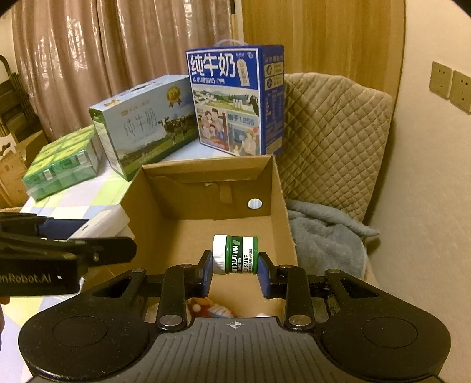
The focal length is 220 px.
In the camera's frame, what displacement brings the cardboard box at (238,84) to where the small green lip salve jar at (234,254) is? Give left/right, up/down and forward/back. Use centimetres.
left: 0.7; down: 28.4; back: 28.1
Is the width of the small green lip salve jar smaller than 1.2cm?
No
